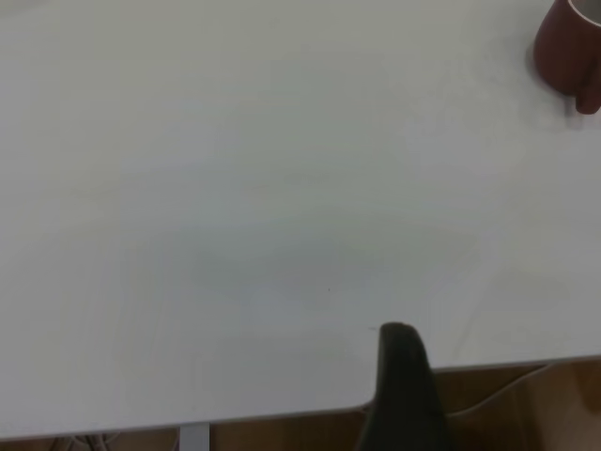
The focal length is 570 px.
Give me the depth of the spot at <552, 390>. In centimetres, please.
I'd estimate 120.7 centimetres.

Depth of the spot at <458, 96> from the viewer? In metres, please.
0.577 metres.

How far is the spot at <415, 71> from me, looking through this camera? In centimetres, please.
Maybe 59.1 centimetres.

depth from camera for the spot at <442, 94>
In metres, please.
Roughly 0.578 metres from the viewpoint.

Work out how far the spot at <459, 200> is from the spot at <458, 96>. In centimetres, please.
11.9 centimetres

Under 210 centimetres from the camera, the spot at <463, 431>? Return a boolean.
True

